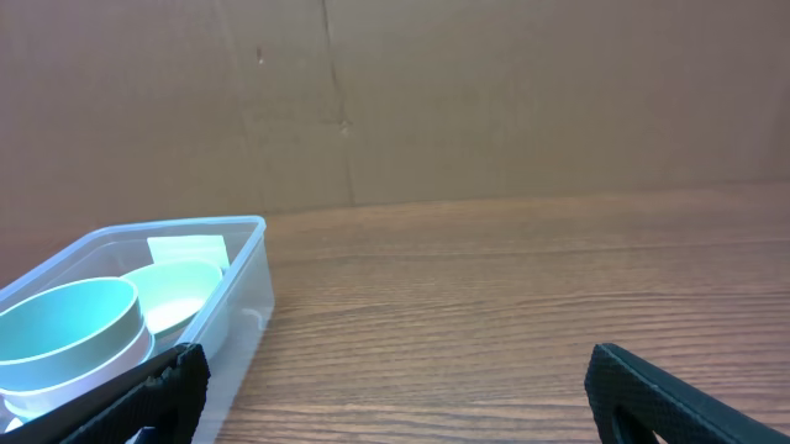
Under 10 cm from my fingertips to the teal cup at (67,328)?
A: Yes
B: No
B
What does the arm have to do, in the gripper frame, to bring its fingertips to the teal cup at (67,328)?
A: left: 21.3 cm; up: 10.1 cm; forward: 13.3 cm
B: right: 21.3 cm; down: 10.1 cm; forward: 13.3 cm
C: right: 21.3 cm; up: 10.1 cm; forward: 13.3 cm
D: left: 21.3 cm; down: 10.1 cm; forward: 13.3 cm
D
